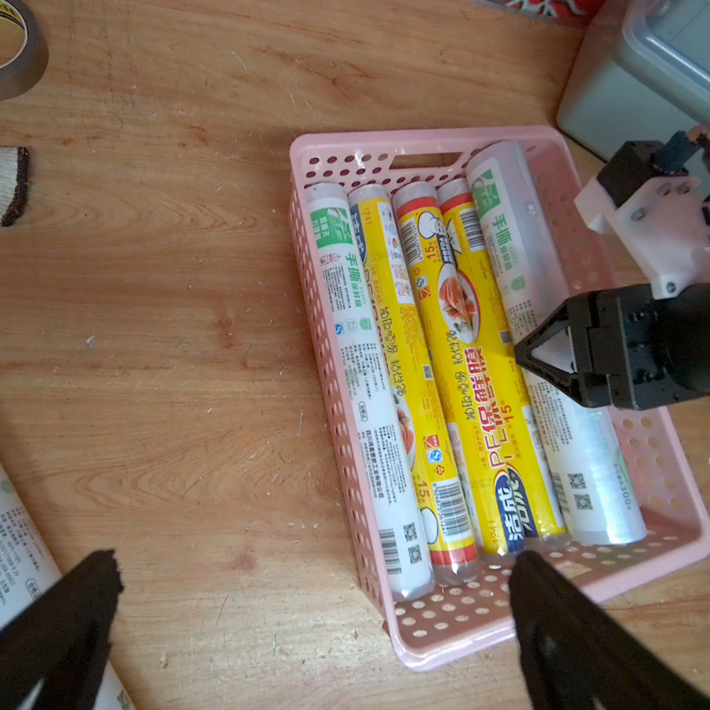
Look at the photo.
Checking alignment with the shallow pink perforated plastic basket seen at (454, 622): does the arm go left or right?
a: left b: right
b
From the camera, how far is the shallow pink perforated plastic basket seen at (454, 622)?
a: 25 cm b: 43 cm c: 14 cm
a
